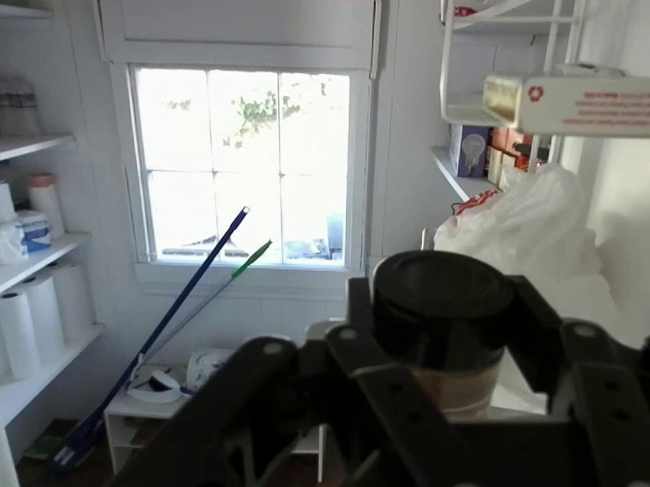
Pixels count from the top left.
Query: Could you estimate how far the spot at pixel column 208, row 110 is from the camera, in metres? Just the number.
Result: 1.61
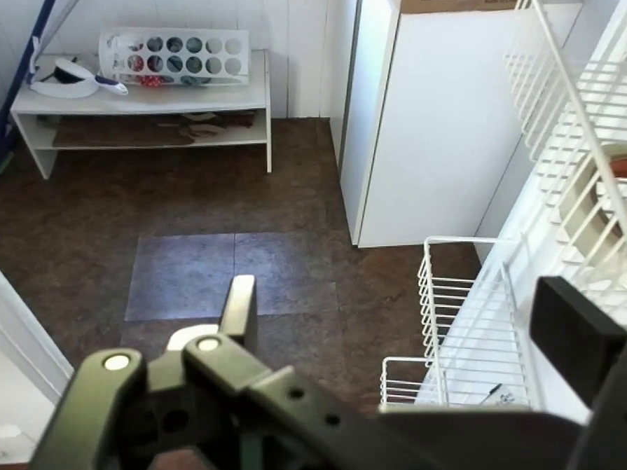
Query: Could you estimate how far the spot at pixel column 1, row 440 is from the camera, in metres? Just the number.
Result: 1.06
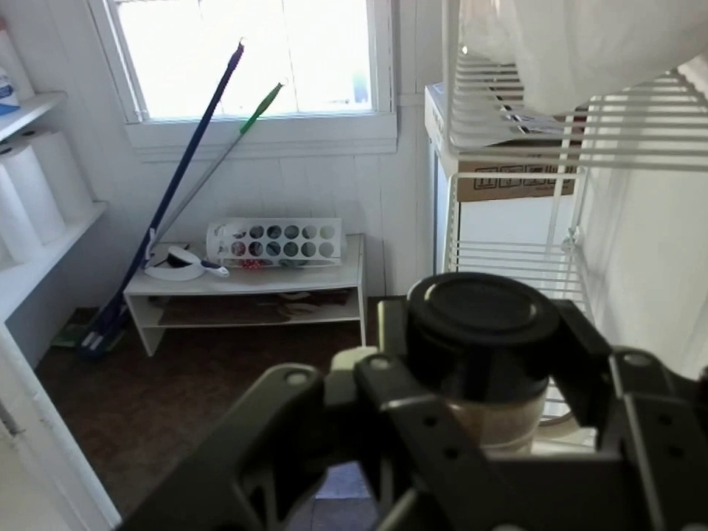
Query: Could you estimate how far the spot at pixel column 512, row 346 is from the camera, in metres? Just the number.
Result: 0.13
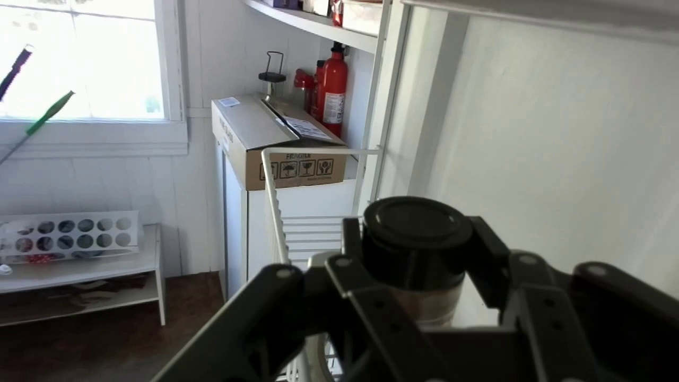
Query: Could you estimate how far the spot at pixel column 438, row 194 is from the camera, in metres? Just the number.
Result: 0.30
